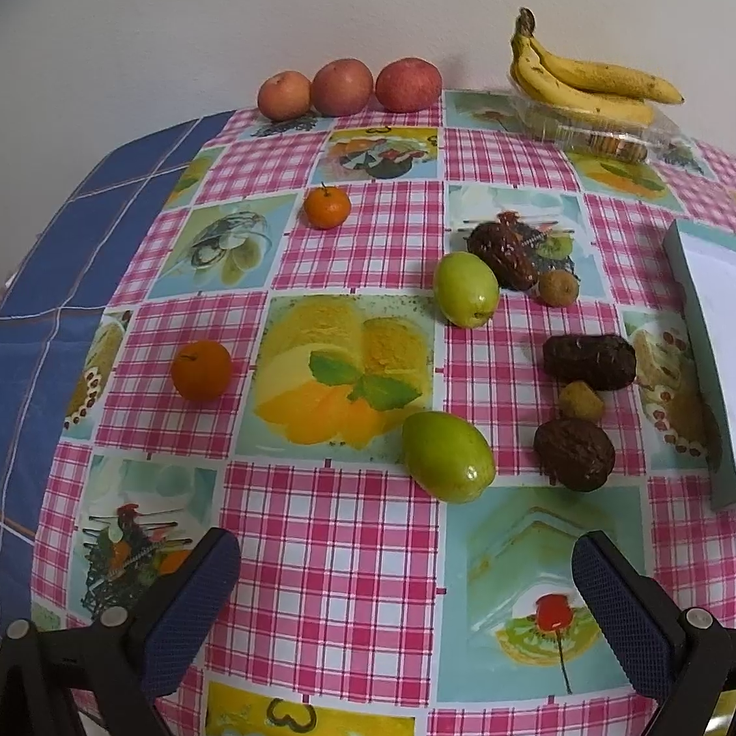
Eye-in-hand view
Measured from the camera, the farther of the green fruit near (448, 456) and the smaller orange near (202, 368) is the smaller orange.
A grasp on the green fruit near (448, 456) requires a jaw opening of about 5.0 cm.
